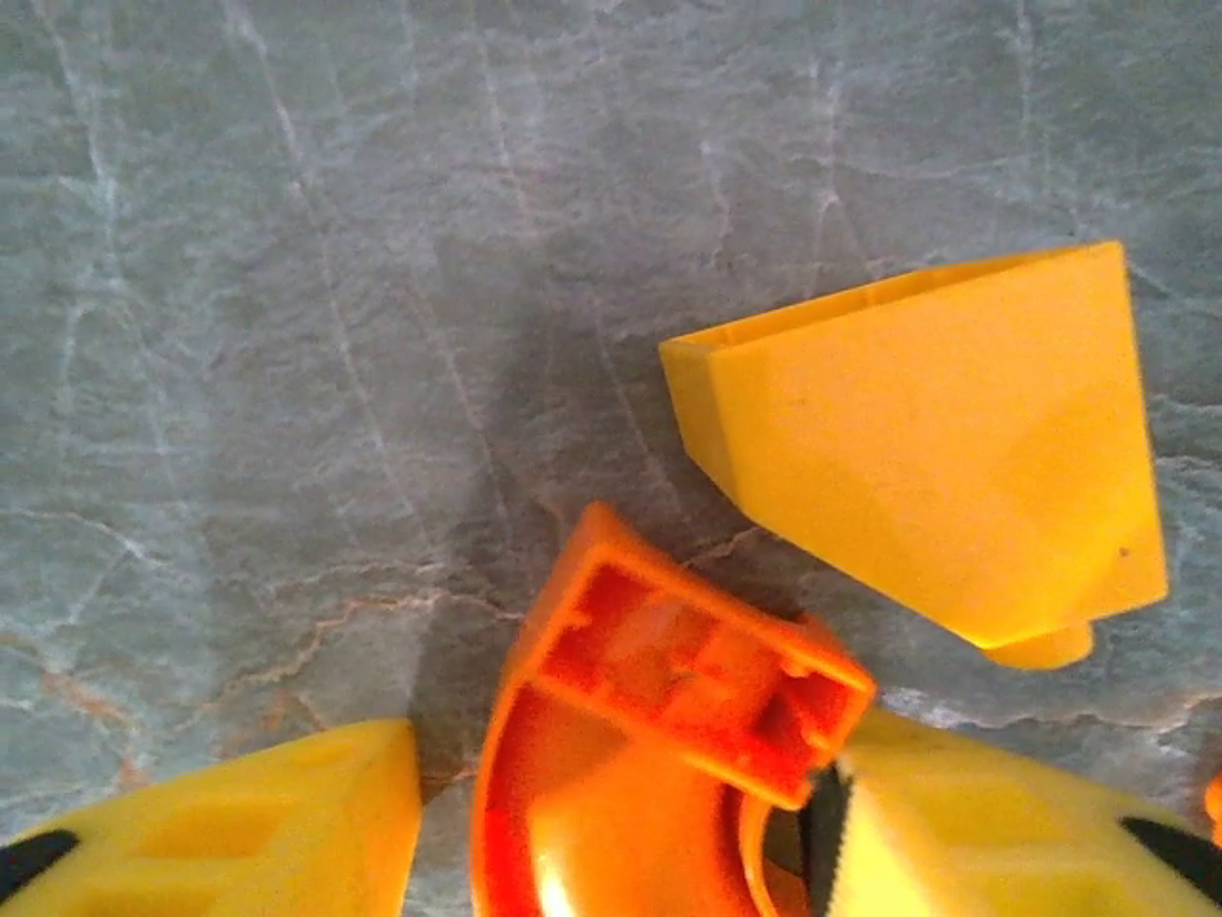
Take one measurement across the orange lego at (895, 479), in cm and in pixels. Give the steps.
Real span ≈ 3.2 cm
Edges: (735, 502), (1148, 445)
Span in pixels = sqrt((1148 - 735)^2 + (502 - 445)^2) = 417 px
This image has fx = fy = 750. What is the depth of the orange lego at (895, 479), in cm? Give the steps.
Distance = focal length * real span / span in pixels = 750 * 3.2 / 417 = 5.8 cm
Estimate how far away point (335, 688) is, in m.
0.090
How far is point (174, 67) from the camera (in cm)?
7.8
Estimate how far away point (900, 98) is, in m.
0.081
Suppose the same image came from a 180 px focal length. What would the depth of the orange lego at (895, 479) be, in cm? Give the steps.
Distance = focal length * real span / span in pixels = 180 * 3.2 / 417 = 1.4 cm
